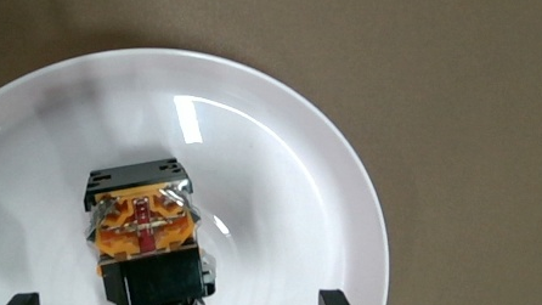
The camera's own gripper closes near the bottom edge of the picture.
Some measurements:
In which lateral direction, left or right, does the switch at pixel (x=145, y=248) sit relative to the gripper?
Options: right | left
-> left
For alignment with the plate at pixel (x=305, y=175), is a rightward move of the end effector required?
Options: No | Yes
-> Yes
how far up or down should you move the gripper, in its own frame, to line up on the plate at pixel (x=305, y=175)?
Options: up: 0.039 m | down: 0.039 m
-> up: 0.039 m
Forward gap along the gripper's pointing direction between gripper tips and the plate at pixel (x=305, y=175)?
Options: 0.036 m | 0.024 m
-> 0.024 m
